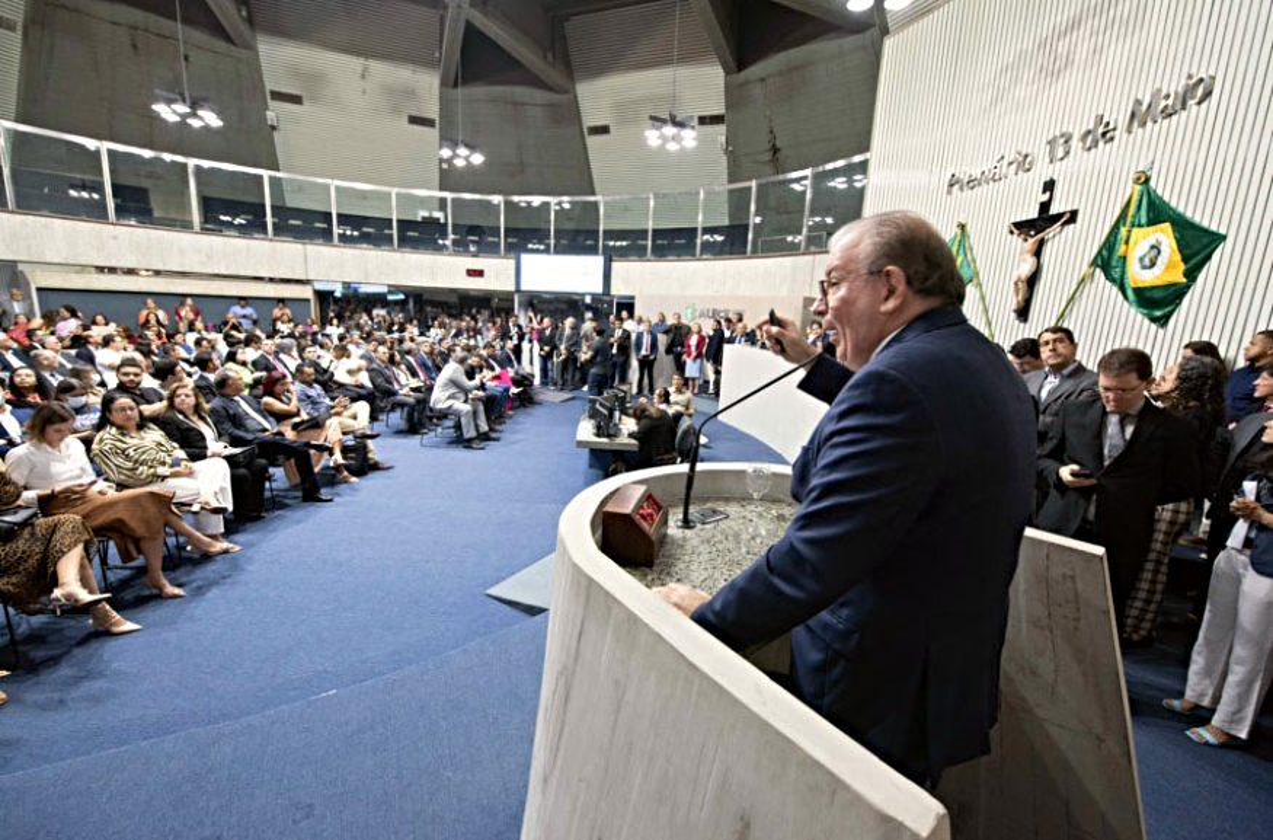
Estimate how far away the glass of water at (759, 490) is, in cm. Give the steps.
Edge pixels: (758, 464), (758, 512)
True size ≈ 15.7 cm
Apparent size = 512 - 464 = 48 px
Focal length ≈ 560 px
Depth = focal length · true size / apparent size = 560 · 15.7 / 48 = 183.2 cm
